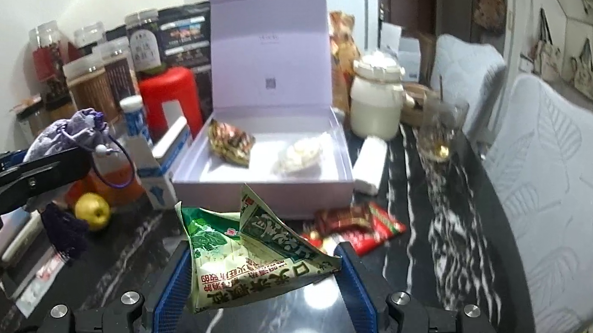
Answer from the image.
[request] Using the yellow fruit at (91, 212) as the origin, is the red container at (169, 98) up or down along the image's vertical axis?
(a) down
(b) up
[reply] (b) up
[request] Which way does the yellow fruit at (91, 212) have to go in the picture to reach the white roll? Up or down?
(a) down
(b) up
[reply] (b) up
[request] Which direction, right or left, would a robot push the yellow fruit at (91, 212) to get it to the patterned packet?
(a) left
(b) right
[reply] (b) right
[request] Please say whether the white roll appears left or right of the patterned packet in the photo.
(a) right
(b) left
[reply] (a) right
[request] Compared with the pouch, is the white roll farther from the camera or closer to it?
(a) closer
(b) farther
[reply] (b) farther
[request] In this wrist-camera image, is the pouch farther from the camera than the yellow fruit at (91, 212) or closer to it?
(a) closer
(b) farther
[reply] (a) closer
